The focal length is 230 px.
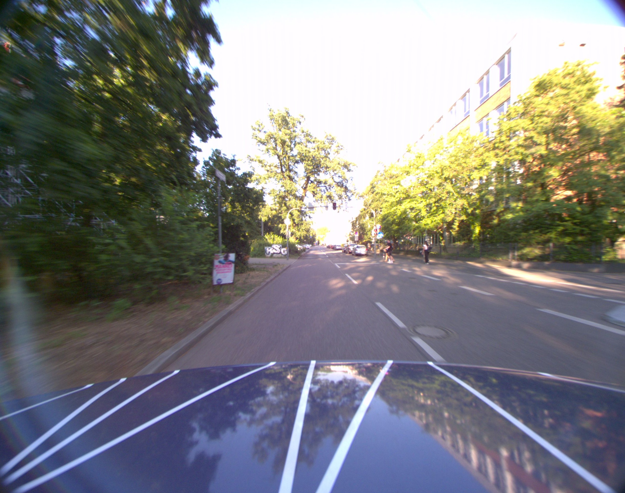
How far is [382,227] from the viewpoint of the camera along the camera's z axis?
2552 centimetres

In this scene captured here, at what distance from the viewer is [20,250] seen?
3891 millimetres

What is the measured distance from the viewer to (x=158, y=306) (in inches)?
200

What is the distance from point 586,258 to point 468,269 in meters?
4.93

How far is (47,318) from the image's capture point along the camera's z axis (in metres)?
4.22

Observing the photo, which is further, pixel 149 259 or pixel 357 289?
pixel 357 289

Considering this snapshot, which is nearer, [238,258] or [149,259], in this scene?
[149,259]

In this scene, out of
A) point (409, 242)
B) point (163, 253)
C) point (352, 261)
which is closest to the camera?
point (163, 253)

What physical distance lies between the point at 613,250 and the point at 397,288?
14.1 metres

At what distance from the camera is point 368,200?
110 ft

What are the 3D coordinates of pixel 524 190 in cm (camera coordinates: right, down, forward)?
(1245, -329, 1329)

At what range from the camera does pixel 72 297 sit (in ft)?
14.7

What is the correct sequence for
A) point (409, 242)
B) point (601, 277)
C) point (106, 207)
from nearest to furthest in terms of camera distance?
point (106, 207), point (601, 277), point (409, 242)

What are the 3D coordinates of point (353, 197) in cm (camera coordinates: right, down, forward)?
(655, -771, 3597)

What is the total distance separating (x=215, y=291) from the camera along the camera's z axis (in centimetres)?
615

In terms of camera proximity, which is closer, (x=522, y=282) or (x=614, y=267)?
(x=522, y=282)

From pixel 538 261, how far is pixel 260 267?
16.1 meters

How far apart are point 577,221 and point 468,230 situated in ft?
20.6

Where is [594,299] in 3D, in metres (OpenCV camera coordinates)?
(8.23, 1.53, 6.57)

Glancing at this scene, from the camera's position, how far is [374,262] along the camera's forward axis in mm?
19204

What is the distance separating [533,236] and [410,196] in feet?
39.1

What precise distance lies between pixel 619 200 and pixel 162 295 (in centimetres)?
1950

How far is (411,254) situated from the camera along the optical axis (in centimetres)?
2681
